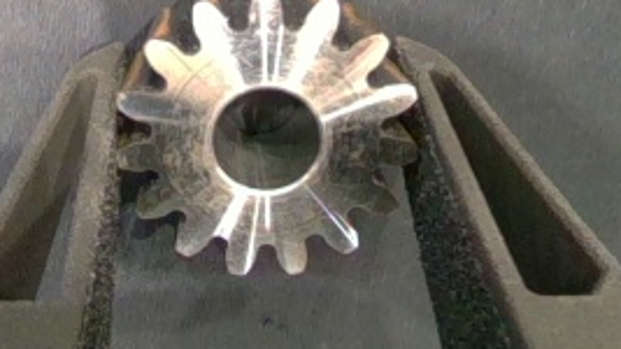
**Do you think point (498,61) or point (477,175) is closer to the camera?**
point (477,175)

**How far is point (498,61) away from point (84,12)?**
2.6in

**Find out if point (329,238) is farther than 8in from the camera
(Y/N)**
N

**Based on this photo, what's the distance between point (124,187) and point (503,166)?**
2.2in

**Let me know whether point (84,12) is farther from the camera than 10in. (Y/N)**
N

**From the camera, how far is point (329,175)?**
4.2in

**Find the real distance, not the image one, between point (329,238) and point (477,175).**
0.9in

